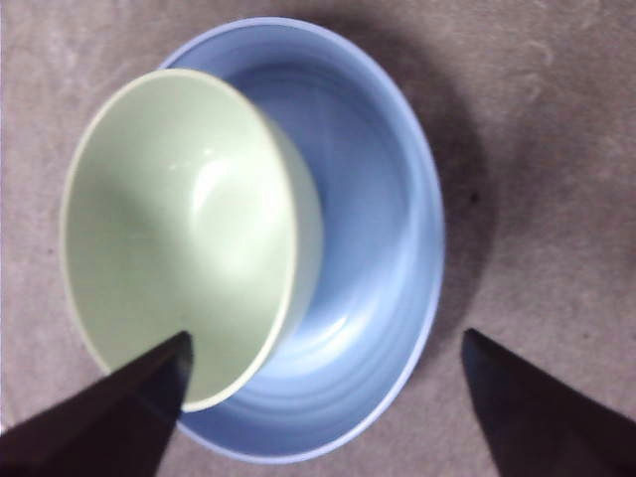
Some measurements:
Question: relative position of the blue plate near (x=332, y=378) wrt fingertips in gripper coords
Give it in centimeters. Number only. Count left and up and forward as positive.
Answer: -0.2, -6.3, +6.4

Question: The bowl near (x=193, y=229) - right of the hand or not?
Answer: no

